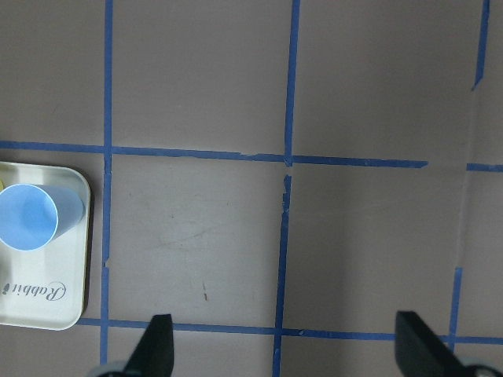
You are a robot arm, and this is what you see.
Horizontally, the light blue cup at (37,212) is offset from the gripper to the left.
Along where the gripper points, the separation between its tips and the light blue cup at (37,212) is 12.3 in.
